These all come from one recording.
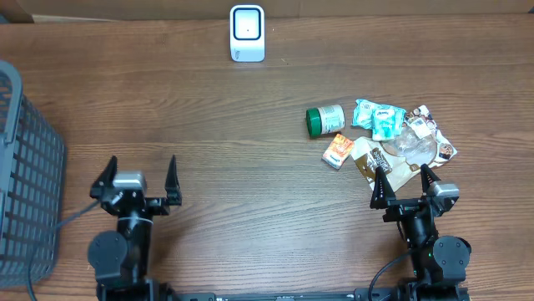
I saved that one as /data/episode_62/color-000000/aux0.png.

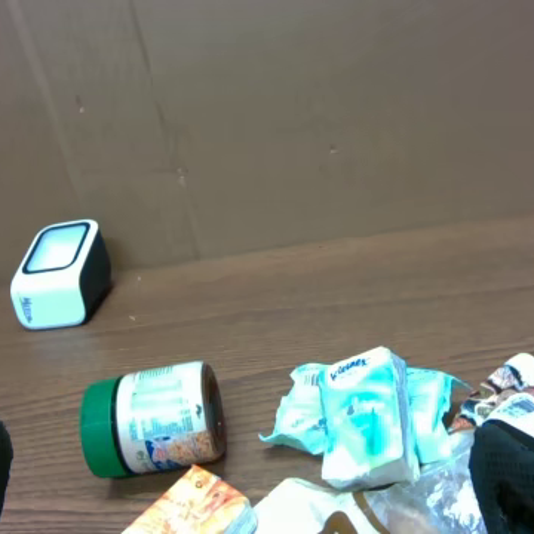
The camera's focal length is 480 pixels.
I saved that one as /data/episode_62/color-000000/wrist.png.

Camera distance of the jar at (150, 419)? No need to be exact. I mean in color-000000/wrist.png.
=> 300 mm
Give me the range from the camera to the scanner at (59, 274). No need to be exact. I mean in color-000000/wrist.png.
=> 543 mm
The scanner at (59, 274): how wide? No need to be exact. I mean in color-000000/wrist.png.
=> 115 mm
